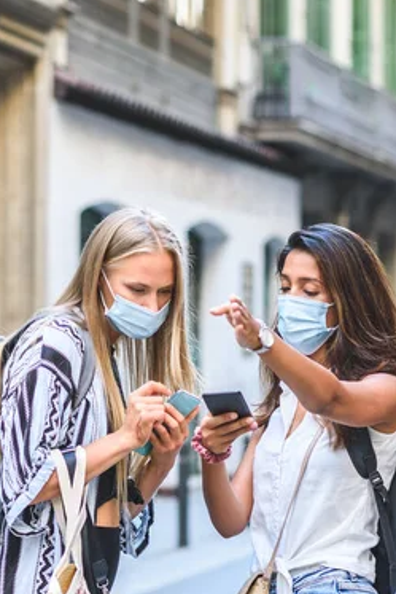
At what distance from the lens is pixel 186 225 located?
799 inches

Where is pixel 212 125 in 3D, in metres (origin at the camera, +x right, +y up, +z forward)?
(0.17, 2.08, 21.52)

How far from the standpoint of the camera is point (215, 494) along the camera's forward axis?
388 centimetres

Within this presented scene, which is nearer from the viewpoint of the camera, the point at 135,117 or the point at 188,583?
the point at 188,583

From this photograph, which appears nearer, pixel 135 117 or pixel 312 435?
pixel 312 435

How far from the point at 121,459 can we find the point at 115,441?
84 mm

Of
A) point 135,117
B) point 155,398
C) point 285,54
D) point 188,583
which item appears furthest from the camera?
point 285,54

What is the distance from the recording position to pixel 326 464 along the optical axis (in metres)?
3.71

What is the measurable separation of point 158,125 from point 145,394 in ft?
50.9

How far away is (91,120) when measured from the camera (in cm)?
1721

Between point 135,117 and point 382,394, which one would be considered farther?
point 135,117

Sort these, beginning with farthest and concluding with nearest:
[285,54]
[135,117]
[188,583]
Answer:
[285,54]
[135,117]
[188,583]

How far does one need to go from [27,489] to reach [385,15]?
90.1ft

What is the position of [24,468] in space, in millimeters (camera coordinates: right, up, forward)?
(-335, -332, 3440)

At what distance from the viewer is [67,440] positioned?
139 inches

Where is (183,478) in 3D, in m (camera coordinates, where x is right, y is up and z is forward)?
(-0.11, -1.36, 13.32)

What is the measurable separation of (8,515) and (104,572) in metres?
0.25

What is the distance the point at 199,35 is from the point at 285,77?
1.79 m

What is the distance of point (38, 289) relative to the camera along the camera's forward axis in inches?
622

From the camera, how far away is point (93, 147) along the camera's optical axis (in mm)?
17262

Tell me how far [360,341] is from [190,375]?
0.37 meters

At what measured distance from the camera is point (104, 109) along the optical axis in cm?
1729

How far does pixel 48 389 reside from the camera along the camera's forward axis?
346 cm
